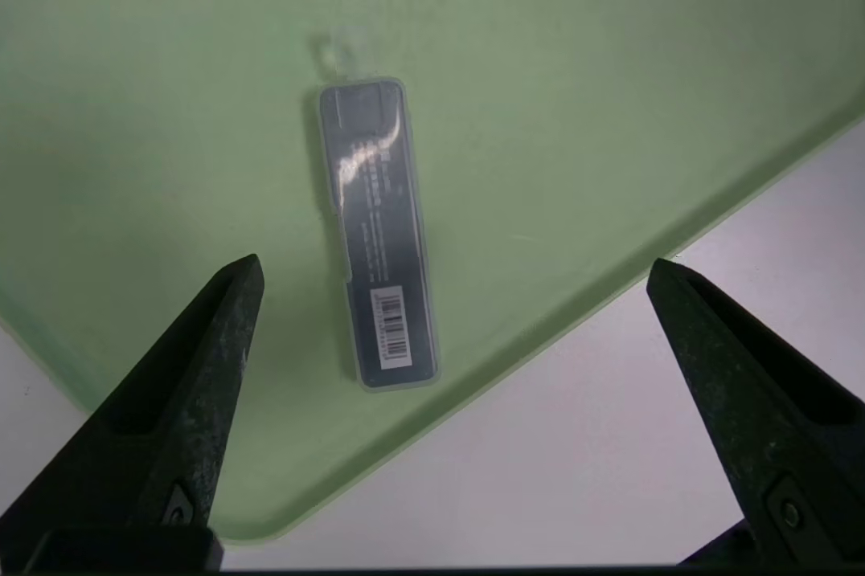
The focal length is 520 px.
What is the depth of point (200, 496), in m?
0.085
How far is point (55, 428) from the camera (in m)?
0.230
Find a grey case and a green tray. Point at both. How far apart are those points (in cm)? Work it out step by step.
Grey case: at (379, 233), depth ≈ 20.8 cm
Green tray: at (106, 161), depth ≈ 21.3 cm
Offset across the image ≈ 11.8 cm
Depth offset = 21.3 - 20.8 = 0.5 cm
Straight-line distance = √(offset across the image² + depth offset²) = √(11.8² + 0.5²) = 11.8 cm
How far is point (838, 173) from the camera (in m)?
0.232
